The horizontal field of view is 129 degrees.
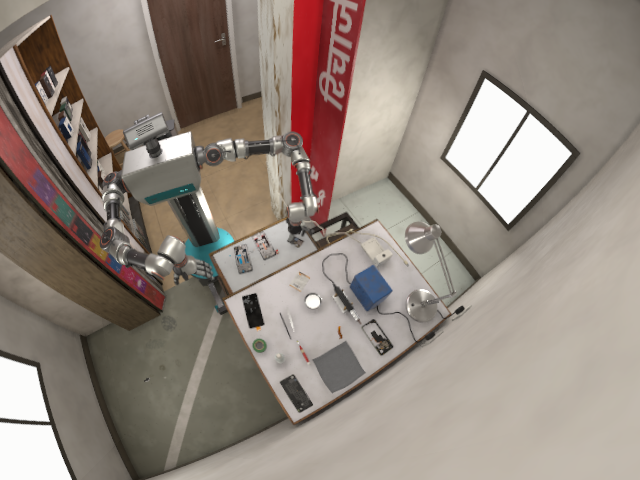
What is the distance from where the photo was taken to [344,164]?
7.421 ft

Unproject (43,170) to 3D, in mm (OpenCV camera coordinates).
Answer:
(-1135, -285, 747)

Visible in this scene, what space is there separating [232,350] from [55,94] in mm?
2077

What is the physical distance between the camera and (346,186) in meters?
2.565

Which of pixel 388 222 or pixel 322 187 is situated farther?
pixel 388 222

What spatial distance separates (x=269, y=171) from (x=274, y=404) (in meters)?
1.679

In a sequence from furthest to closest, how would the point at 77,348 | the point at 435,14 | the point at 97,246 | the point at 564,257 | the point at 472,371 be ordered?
the point at 77,348
the point at 435,14
the point at 97,246
the point at 564,257
the point at 472,371

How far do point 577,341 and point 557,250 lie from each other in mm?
601

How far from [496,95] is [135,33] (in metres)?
3.207

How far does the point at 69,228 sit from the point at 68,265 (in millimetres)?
232

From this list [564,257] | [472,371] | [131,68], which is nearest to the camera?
[472,371]

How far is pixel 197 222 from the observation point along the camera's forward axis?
1.784 meters

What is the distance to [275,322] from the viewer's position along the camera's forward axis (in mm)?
1228

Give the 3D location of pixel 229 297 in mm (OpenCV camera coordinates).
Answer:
(-424, 269, 1267)

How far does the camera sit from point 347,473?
11.62 inches

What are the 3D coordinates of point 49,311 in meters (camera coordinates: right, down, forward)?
(-1.885, 0.498, 1.296)

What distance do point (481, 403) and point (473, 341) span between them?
1.136 feet

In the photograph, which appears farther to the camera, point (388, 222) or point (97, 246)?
point (388, 222)

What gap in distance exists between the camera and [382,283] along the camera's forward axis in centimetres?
120.6

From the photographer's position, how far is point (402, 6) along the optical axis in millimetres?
1212

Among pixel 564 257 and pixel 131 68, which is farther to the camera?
pixel 131 68

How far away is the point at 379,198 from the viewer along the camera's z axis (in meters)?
2.708

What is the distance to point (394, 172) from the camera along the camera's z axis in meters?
2.738
